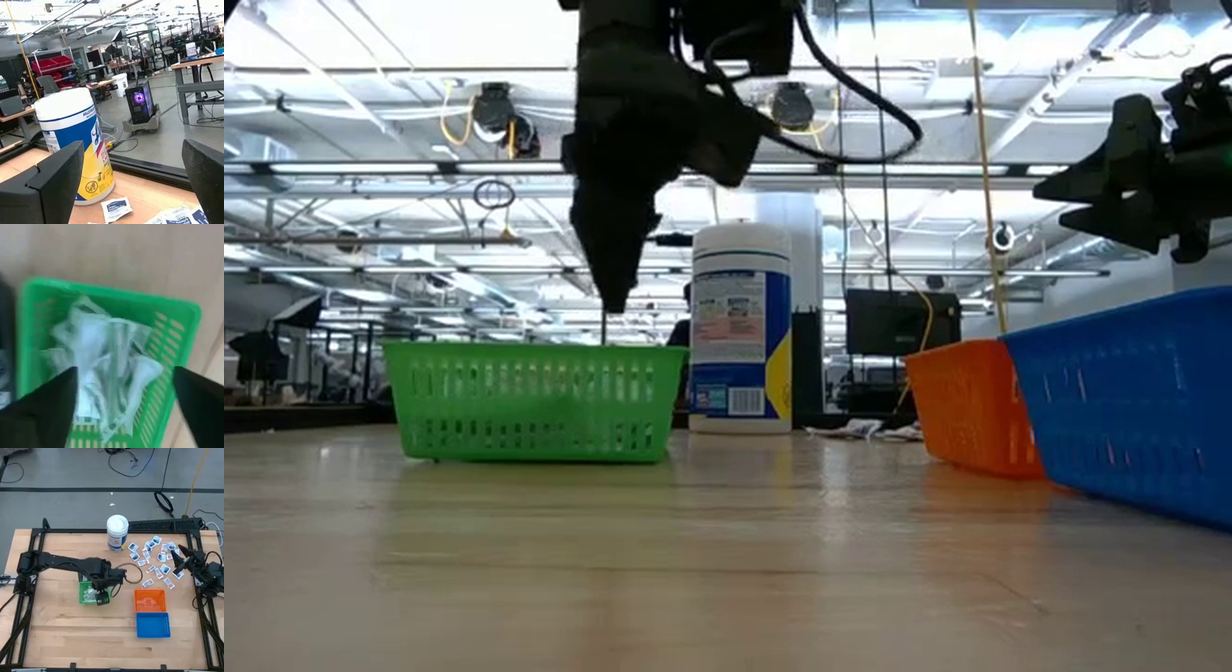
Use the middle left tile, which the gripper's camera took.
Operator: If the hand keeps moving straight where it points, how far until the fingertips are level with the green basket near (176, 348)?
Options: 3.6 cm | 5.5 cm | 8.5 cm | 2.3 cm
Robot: 3.6 cm
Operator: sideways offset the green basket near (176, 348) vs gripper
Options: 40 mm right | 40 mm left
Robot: 40 mm right
